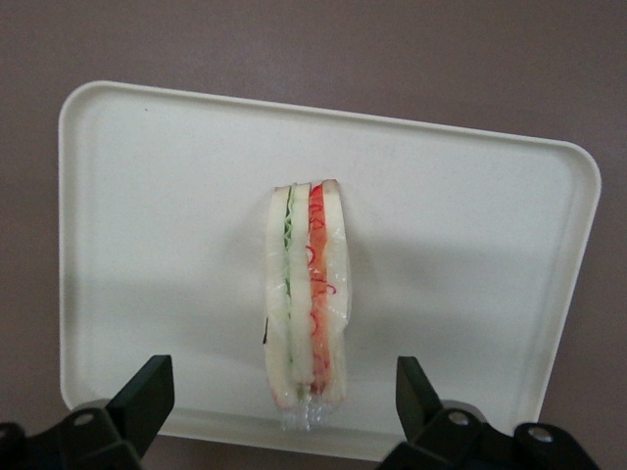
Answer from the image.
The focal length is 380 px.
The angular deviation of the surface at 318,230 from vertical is 42 deg.
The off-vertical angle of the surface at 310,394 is 79 deg.
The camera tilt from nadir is 10 deg.
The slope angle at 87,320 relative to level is 4 deg.
